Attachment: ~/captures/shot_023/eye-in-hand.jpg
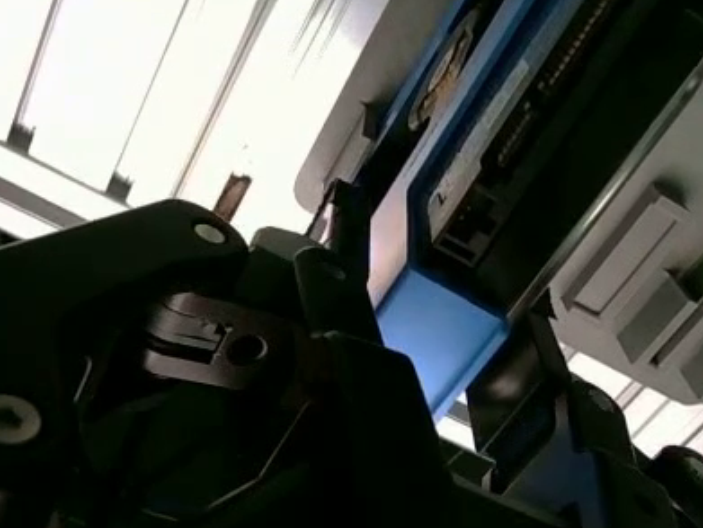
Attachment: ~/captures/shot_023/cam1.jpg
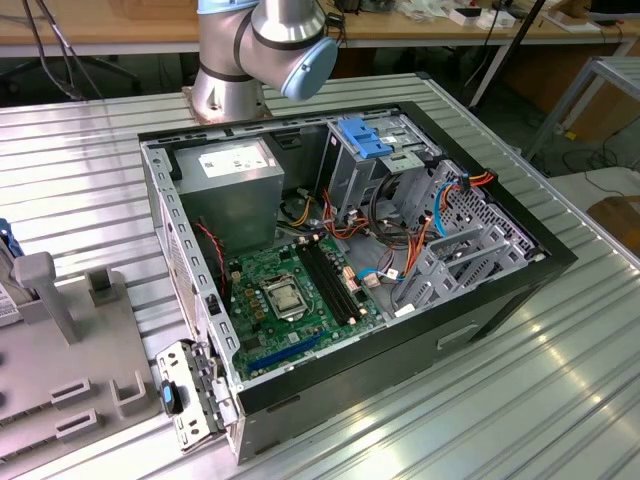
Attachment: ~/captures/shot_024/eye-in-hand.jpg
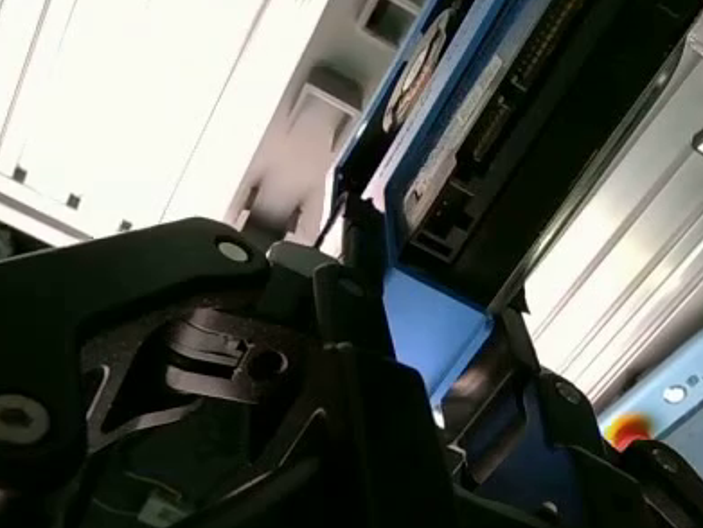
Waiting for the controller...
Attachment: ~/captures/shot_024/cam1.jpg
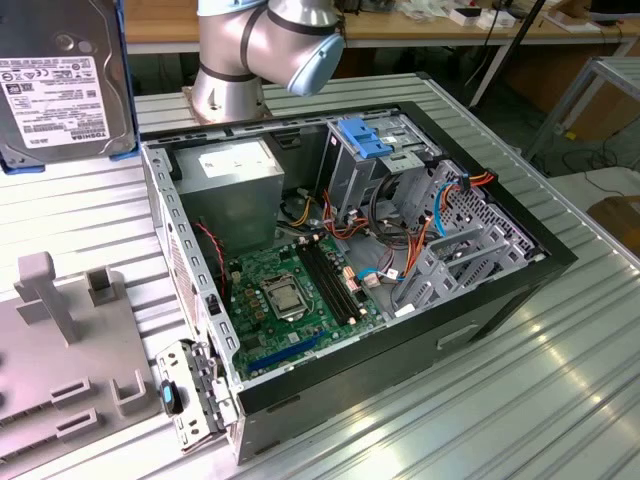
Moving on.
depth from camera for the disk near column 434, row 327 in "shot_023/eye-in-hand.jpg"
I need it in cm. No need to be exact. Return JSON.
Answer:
{"estimate_cm": 12}
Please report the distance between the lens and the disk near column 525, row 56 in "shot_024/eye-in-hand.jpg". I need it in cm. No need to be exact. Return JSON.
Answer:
{"estimate_cm": 12}
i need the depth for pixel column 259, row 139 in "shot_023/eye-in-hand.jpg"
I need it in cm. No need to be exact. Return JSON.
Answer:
{"estimate_cm": 28}
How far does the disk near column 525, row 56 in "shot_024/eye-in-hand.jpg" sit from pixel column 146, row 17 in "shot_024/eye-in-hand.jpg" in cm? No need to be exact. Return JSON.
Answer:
{"estimate_cm": 40}
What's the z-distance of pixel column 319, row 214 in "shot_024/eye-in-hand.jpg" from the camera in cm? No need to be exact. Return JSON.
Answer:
{"estimate_cm": 51}
